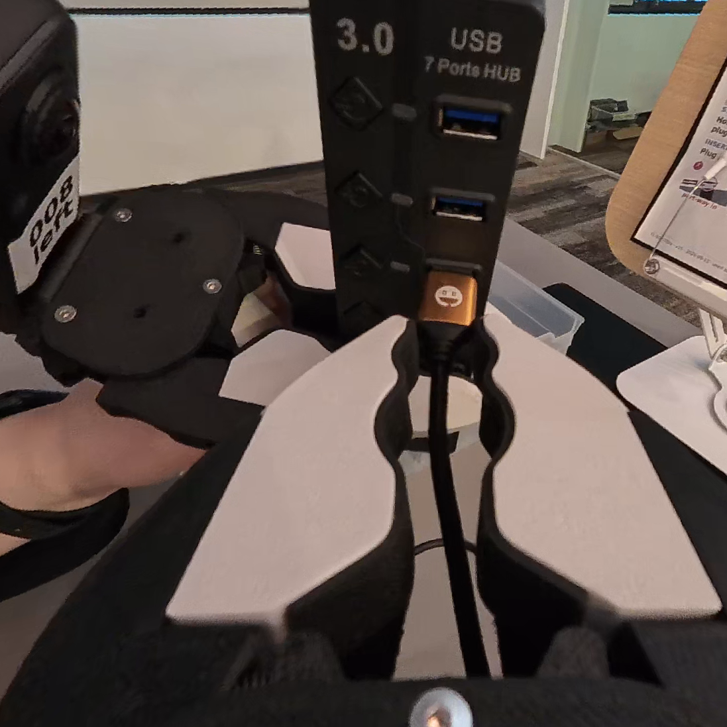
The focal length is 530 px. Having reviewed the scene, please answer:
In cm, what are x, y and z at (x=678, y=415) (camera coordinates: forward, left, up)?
(43.9, -28.4, -4.6)

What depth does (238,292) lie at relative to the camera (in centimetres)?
19.5

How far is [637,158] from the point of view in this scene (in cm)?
40.4

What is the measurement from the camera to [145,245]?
0.627ft

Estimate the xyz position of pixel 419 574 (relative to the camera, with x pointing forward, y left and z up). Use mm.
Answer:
(351, -40, -138)

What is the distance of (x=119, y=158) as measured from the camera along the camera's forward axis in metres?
2.626

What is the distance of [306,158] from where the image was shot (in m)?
2.992

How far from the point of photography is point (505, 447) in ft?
0.283

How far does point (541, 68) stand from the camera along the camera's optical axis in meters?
3.015

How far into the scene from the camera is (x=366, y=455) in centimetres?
8.8

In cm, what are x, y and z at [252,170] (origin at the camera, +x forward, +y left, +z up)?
(290.9, 54.7, 101.6)

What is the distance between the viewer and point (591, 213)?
257.1 centimetres
